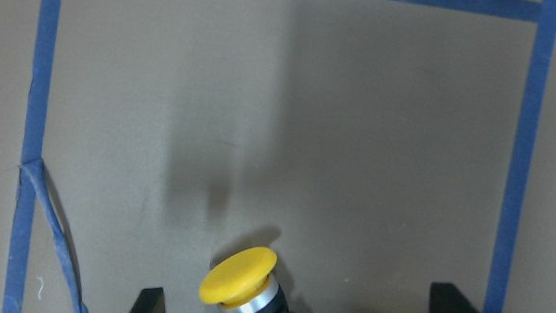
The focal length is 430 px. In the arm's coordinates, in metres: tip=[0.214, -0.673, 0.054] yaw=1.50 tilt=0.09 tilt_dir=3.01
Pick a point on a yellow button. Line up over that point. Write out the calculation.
Yellow button: at (240, 277)
Spot straight below the gripper: (285, 251)
Error right in the picture ≈ -0.021 m
Error up in the picture ≈ -0.001 m
Picture right, in the arm's axes = (cos(yaw), sin(yaw)) = (cos(1.50), sin(1.50)) = (0.071, 0.997)
Picture up, in the arm's axes = (-sin(yaw), cos(yaw)) = (-0.997, 0.071)
Move = error right · picture right + error up · picture up = -0.021 · (0.071, 0.997) + (-0.001) · (-0.997, 0.071) = (0.000, -0.021) m
Target = tip + move = (0.214, -0.673) + (0.000, -0.021) = (0.214, -0.694) m
Length of the move = √(0.000² + (-0.021)²) = 0.021 m
Already lined up (within 0.02 m)? 0.021 ≥ 0.02, so no
